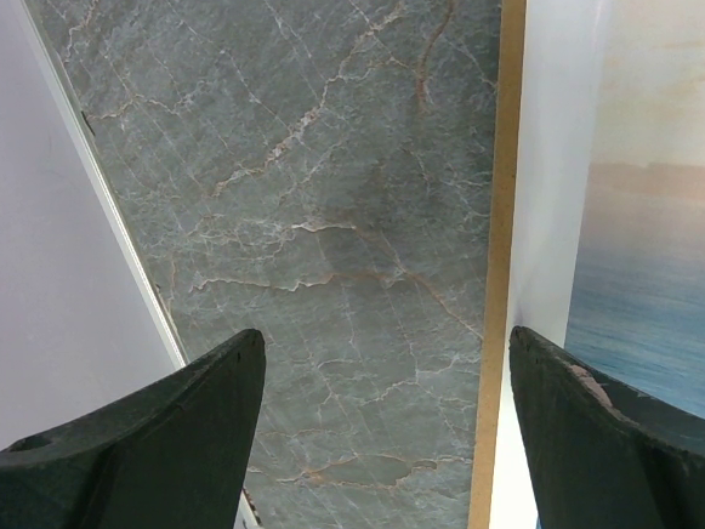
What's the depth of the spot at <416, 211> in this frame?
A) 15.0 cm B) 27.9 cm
A) 15.0 cm
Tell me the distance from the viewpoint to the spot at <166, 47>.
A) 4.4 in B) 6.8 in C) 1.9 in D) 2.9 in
B) 6.8 in
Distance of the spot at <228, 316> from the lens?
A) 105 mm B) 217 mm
B) 217 mm
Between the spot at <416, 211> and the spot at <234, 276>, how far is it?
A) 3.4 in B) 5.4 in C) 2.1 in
A) 3.4 in
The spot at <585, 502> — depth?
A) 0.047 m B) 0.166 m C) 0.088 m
C) 0.088 m
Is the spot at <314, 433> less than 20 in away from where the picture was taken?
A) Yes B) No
A) Yes
